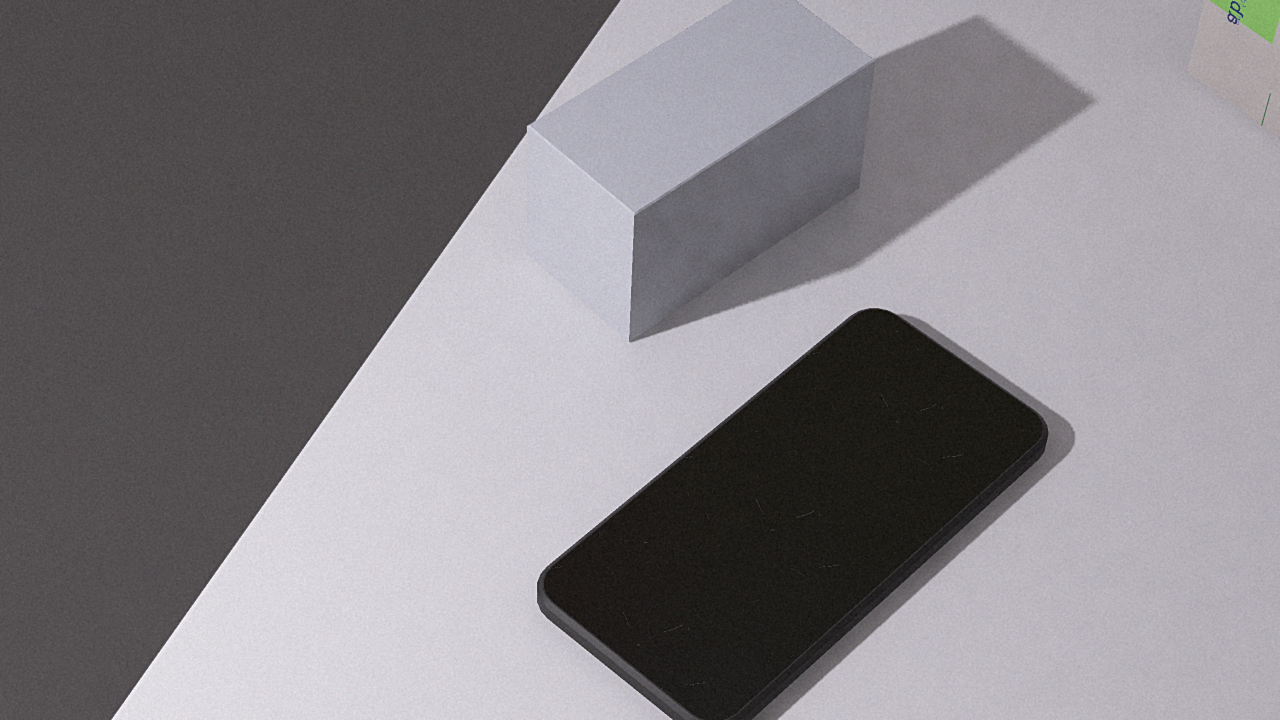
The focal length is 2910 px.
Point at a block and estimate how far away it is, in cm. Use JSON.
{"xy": [696, 159], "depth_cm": 87.1}
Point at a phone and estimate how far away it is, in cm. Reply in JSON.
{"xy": [791, 519], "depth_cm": 84.8}
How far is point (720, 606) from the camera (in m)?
0.83
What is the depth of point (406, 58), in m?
2.04
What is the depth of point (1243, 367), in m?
0.90
